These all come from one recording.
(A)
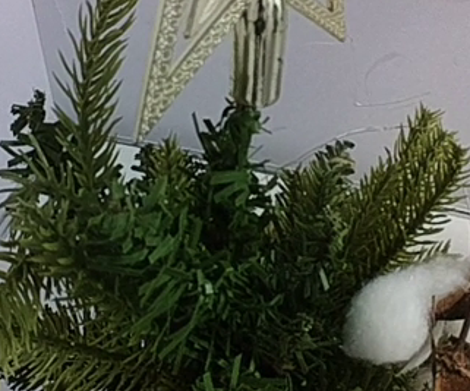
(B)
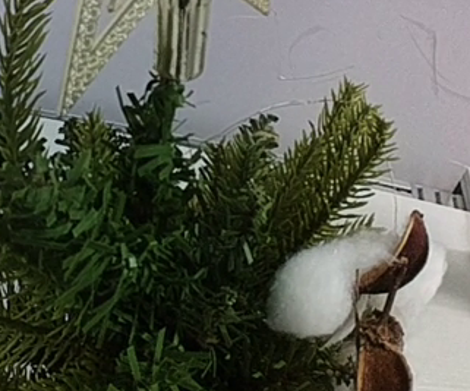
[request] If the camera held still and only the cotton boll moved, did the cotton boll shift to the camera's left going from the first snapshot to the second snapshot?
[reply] yes
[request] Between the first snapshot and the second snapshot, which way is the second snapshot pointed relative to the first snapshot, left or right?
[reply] right
